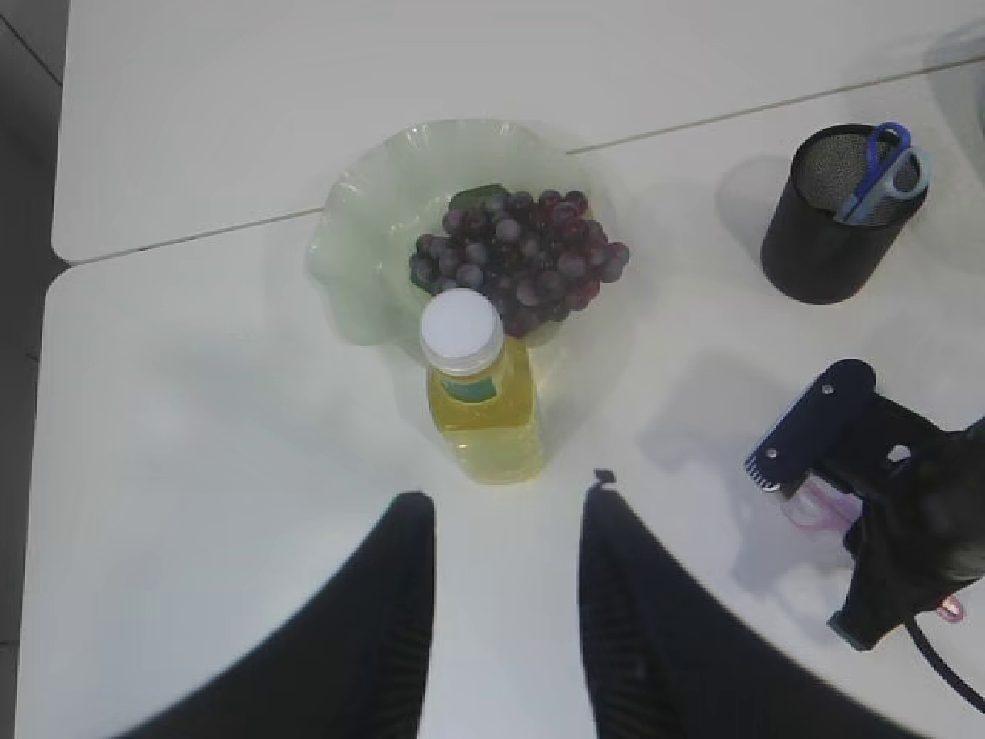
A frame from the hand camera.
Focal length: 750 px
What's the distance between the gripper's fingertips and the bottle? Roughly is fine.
27 cm.
